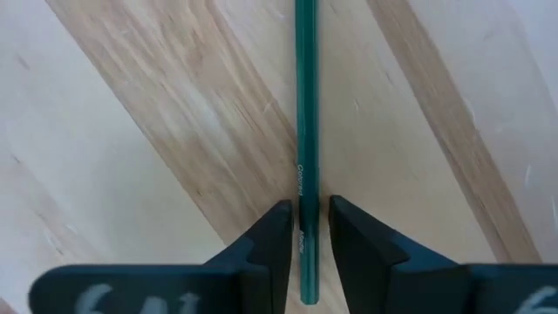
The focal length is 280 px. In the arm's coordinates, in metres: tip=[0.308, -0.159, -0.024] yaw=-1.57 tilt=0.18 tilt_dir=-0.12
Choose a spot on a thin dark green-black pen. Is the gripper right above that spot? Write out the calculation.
Thin dark green-black pen: pixel (310, 107)
Where the gripper would land: (308, 209)
Gap right in the picture ≈ -0.001 m
Gap up in the picture ≈ 0.039 m
Picture right, in the arm's axes = (cos(yaw), sin(yaw)) = (cos(-1.57), sin(-1.57)) = (0.001, -1.000)
Picture up, in the arm's axes = (-sin(yaw), cos(yaw)) = (1.000, 0.001)
Move = gap right · picture right + gap up · picture up = -0.001 · (0.001, -1.000) + 0.039 · (1.000, 0.001) = (0.039, 0.001) m
Goal = tip + move = (0.308, -0.159) + (0.039, 0.001) = (0.347, -0.158) m
Distance to move = √(0.039² + 0.001²) = 0.039 m
Lined up (within 0.02 m)? 0.039 ≥ 0.02, so no
